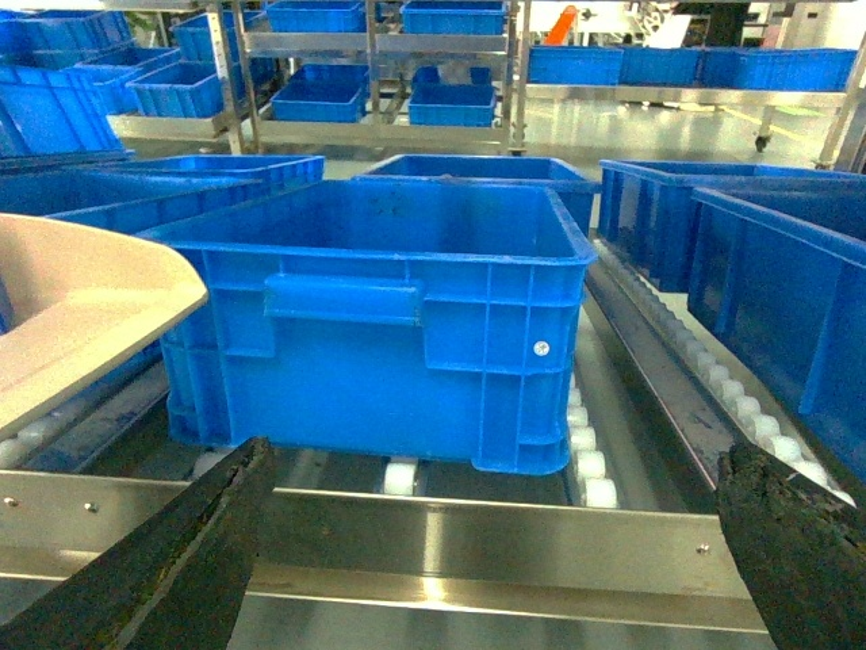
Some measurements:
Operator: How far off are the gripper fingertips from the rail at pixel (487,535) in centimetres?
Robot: 27.6
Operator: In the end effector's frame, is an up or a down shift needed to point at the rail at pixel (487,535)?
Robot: down
